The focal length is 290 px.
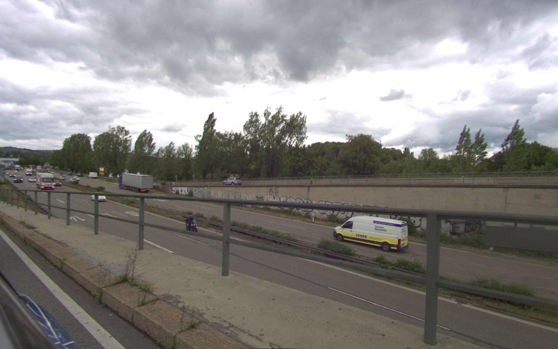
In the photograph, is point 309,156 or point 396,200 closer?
point 396,200

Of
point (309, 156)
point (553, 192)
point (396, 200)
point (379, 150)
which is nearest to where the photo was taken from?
point (553, 192)

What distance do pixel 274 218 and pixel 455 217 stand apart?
2186 centimetres

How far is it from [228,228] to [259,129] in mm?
41371

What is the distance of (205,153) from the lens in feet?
231

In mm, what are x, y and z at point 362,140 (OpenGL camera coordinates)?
(14441, 5243, -47810)

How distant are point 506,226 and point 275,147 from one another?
135 ft

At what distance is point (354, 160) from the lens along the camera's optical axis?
44.6 metres

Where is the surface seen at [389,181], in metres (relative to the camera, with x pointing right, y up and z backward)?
(15.72, -1.05, -39.71)

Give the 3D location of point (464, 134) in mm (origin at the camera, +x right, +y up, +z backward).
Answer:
(24971, 5008, -38114)

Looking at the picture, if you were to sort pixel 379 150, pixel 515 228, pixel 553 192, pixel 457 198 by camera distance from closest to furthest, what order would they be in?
pixel 553 192
pixel 515 228
pixel 457 198
pixel 379 150

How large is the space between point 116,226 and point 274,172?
40.6 metres

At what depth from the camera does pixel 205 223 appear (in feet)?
109

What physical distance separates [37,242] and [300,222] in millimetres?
33259

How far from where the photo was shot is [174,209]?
4550 centimetres

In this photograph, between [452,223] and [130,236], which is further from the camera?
[452,223]

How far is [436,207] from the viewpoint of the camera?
30.1 meters

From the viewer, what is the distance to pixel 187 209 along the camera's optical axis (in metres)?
46.6

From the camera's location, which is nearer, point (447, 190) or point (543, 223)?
point (543, 223)

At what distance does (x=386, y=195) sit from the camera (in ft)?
110

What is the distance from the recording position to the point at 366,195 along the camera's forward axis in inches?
1386

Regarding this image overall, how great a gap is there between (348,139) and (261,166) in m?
26.8

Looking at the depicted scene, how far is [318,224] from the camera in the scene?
3666 centimetres
